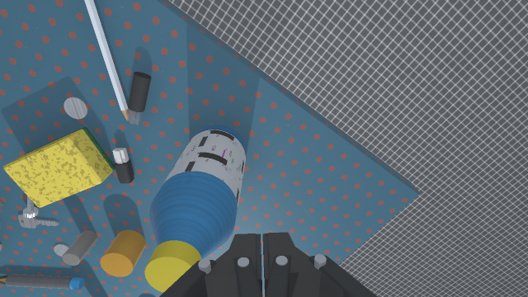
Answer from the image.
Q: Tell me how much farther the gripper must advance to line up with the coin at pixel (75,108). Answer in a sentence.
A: Counting only the direction the gripper points, the coin at pixel (75,108) is ahead of the jaw tips by 19.3 centimeters.
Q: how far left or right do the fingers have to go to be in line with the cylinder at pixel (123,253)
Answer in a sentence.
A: To line the gripper up with the cylinder at pixel (123,253), it needs to move 15.7 centimeters left.
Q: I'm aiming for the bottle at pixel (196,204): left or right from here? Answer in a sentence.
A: With the gripper as reference, the bottle at pixel (196,204) sits to the left.
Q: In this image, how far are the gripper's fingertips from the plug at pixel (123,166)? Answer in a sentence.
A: The distance from the fingertips to the plug at pixel (123,166) is 23.6 centimeters.
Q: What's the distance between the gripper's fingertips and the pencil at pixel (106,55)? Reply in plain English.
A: Straight-line range from the fingertips to the pencil at pixel (106,55): 24.1 centimeters.
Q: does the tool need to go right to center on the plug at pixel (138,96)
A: no
